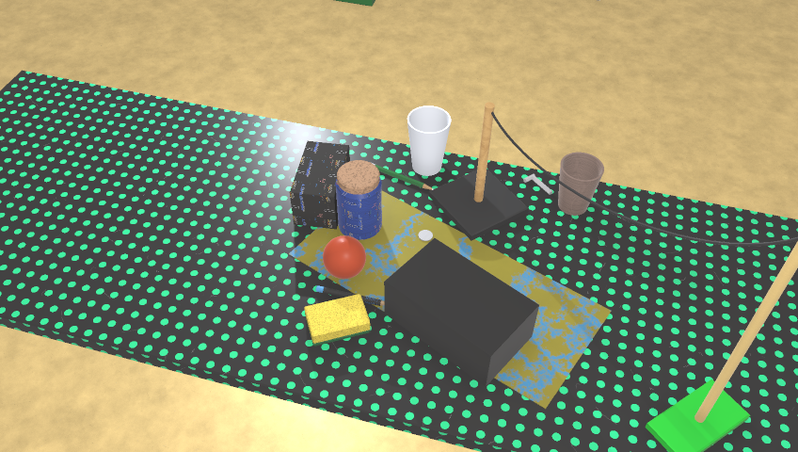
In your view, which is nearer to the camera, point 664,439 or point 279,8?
point 664,439

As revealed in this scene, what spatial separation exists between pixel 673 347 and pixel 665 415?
5.04 inches

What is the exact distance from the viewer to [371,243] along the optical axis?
1.230m

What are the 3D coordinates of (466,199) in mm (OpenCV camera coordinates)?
(114, -45, 1283)

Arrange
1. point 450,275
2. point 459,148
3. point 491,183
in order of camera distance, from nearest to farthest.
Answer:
point 450,275, point 491,183, point 459,148

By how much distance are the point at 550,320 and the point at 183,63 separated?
6.442ft

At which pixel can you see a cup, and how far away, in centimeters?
[581, 170], 127.5 centimeters

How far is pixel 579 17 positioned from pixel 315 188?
2.025 metres

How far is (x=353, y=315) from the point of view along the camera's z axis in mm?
1099

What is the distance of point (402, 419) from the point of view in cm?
101.6

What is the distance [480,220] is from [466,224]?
2.5cm

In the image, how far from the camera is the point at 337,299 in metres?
1.119

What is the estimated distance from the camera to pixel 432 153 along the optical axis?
1.297m

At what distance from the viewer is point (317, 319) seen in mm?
1094

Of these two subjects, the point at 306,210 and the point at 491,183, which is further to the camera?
the point at 491,183

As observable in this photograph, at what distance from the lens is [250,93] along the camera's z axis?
255.6cm

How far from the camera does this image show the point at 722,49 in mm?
2765

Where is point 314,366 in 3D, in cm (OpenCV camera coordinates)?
(-11.9, 19.9, 107.1)
